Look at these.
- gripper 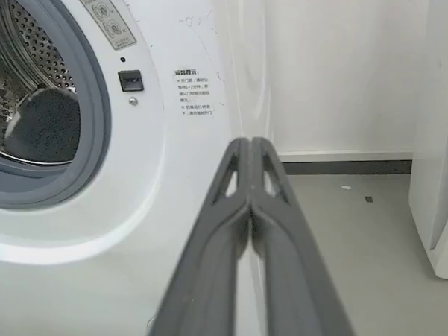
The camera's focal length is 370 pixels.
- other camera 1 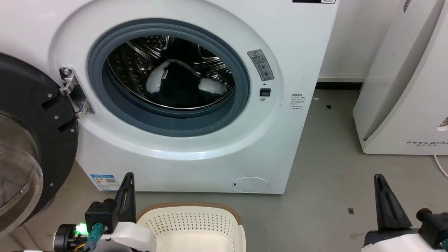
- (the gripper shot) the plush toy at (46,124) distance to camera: 58.2 centimetres
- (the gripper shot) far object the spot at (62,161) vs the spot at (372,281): the spot at (372,281)
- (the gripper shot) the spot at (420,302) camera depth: 65.3 centimetres
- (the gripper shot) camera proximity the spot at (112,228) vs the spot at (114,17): the spot at (114,17)
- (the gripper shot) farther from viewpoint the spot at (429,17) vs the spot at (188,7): the spot at (429,17)
